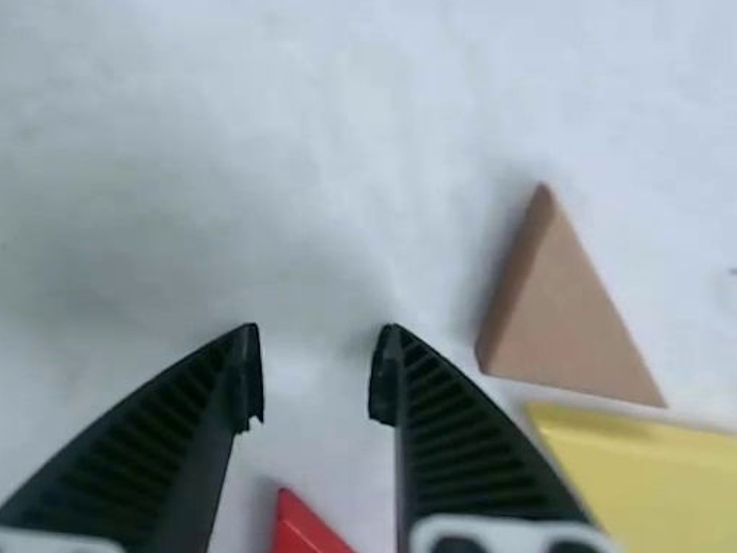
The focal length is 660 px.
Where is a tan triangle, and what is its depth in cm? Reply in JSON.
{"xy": [552, 331], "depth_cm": 10.9}
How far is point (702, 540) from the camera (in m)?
0.129
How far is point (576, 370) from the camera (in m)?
0.112
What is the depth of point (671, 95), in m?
0.098
